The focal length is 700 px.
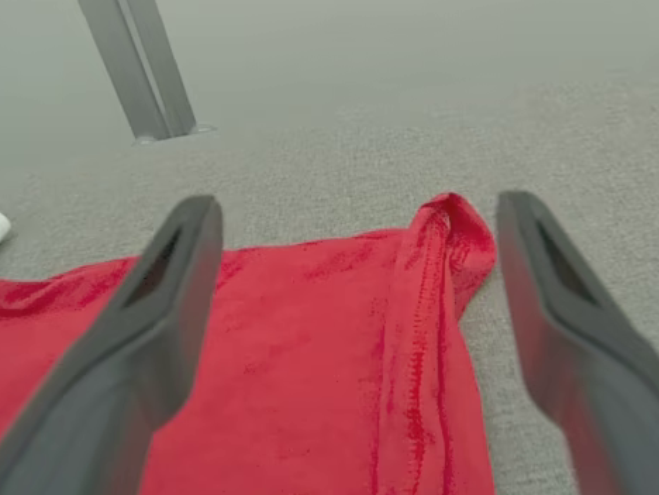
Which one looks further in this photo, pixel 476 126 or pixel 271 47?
pixel 271 47

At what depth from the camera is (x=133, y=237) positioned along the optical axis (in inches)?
14.78

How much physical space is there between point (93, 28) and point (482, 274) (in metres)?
0.606

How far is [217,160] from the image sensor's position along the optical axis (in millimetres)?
437

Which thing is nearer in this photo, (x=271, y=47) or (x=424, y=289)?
(x=424, y=289)

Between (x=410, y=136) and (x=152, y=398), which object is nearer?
(x=152, y=398)

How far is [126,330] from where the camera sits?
0.083 m

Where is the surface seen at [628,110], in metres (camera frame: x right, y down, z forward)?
(0.171, -0.078, 0.389)

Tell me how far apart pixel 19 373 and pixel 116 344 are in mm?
251

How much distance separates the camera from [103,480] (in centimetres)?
7.0

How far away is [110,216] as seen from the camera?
401 millimetres

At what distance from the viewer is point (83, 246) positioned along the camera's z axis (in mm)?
378

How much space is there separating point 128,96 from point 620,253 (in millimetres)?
630

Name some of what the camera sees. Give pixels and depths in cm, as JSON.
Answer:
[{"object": "hem", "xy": [434, 329], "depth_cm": 25.6}]

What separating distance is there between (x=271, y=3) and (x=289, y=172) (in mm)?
388

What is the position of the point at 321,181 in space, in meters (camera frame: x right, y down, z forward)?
(-0.004, -0.037, 0.387)

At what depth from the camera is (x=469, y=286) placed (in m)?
0.287

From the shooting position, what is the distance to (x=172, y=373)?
86 millimetres
